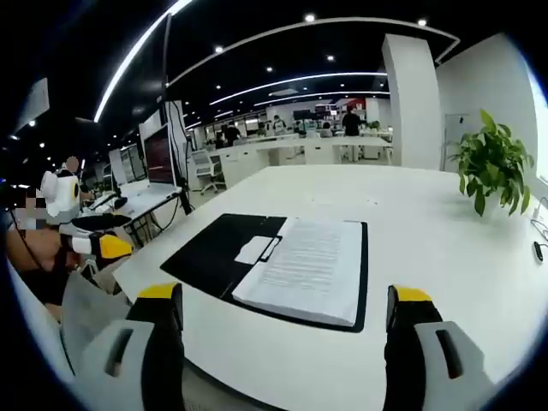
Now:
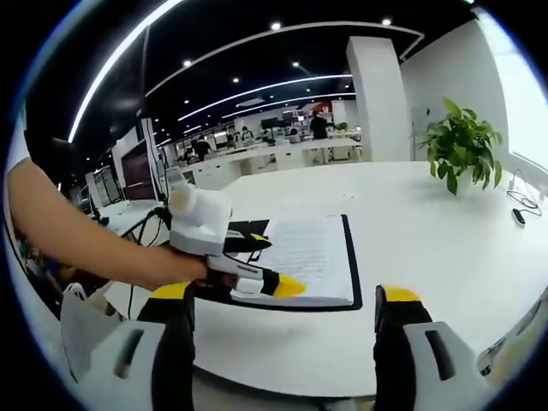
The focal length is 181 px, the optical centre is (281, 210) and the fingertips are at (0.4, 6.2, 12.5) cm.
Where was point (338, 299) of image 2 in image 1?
[340, 319]
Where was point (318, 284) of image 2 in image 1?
[323, 299]
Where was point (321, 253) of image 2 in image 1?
[333, 264]
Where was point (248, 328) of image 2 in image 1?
[248, 332]
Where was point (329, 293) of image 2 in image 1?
[332, 310]
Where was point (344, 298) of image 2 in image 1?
[346, 319]
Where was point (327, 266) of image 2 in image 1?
[336, 280]
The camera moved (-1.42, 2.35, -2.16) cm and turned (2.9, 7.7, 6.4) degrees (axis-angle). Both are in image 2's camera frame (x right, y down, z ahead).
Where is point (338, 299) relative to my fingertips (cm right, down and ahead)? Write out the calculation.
Same point in image 1: (340, 319)
Lens distortion: too large to triangulate
Depth ≈ 24.8 cm
Right of the camera ≈ 9.0 cm
Down from the camera ≈ 13.9 cm
Offset = (right, down, depth) − fingertips = (9.0, 13.9, 24.8) − (0.4, 6.2, 12.5) = (8.6, 7.7, 12.3) cm
If I closed now, would that point be between the fingertips? no
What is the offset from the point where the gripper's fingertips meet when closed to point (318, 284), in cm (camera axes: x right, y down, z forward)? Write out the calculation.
Same point in image 1: (323, 299)
Lens distortion: too large to triangulate
Depth ≈ 28.4 cm
Right of the camera ≈ 6.4 cm
Down from the camera ≈ 12.6 cm
Offset = (right, down, depth) − fingertips = (6.4, 12.6, 28.4) − (0.4, 6.2, 12.5) = (6.0, 6.4, 15.9) cm
If I closed now, would that point be between the fingertips? no
